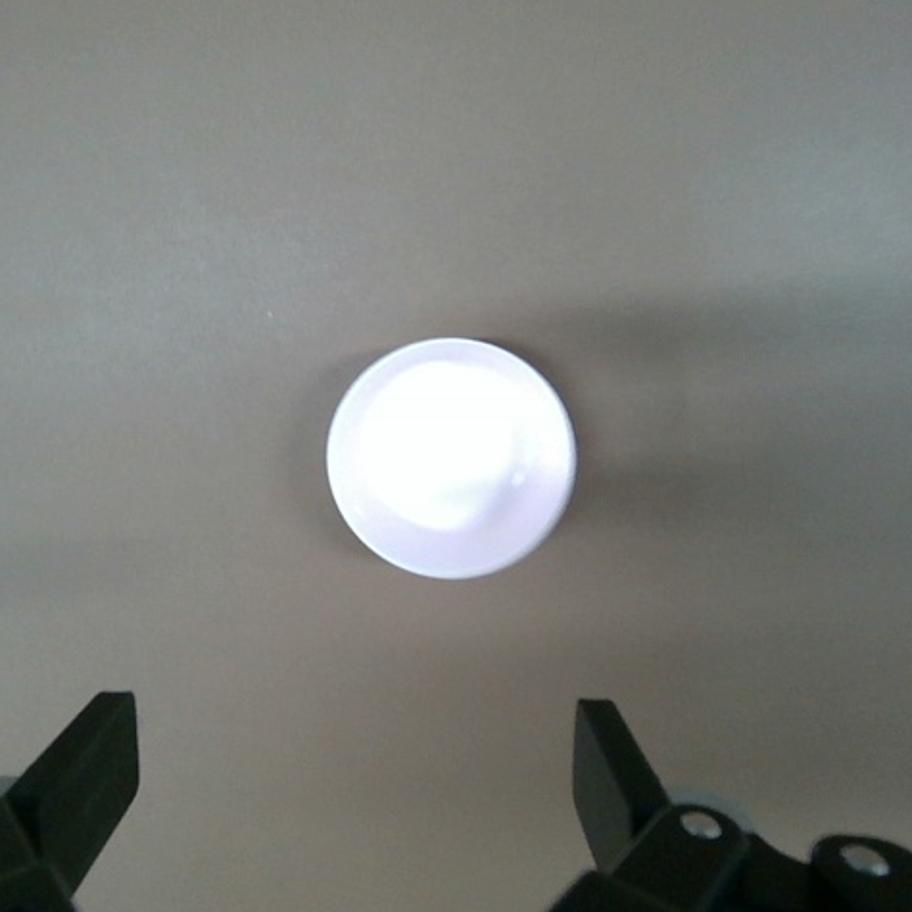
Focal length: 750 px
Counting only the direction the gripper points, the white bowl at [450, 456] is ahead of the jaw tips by 8.9 in.
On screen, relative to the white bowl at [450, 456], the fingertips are lower.
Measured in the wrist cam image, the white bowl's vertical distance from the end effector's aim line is 1.7 in up.
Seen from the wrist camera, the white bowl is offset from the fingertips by 1.3 in right.
